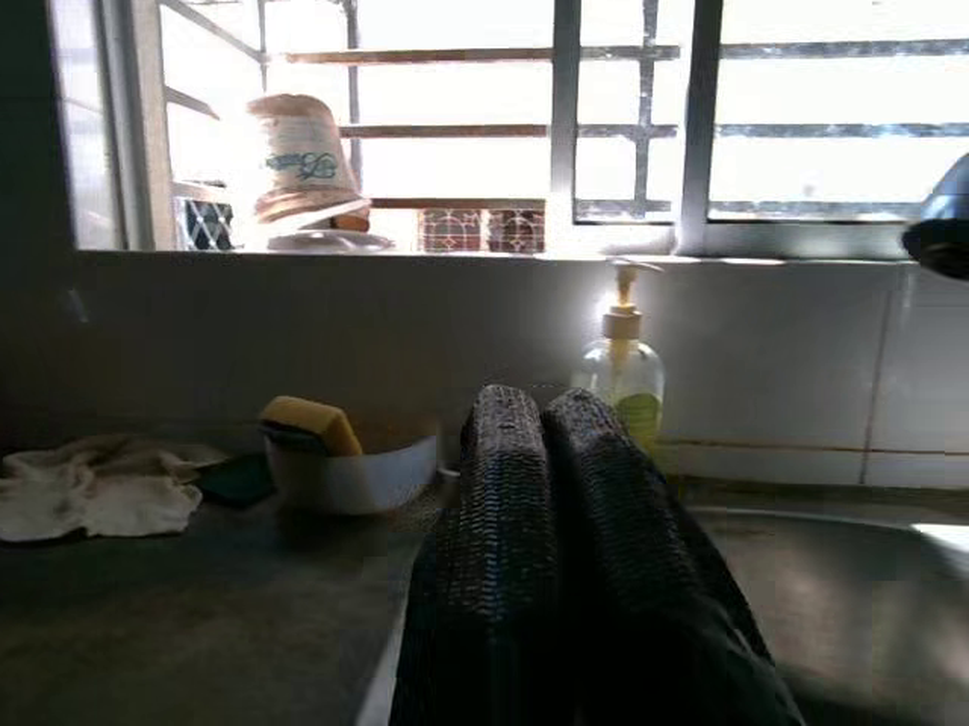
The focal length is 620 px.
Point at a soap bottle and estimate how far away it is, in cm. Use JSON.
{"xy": [620, 380], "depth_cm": 46.1}
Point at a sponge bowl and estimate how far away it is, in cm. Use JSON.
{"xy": [348, 463], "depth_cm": 43.6}
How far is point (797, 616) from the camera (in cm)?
37.6
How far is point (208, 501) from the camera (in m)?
0.49
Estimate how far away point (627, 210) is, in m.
0.60
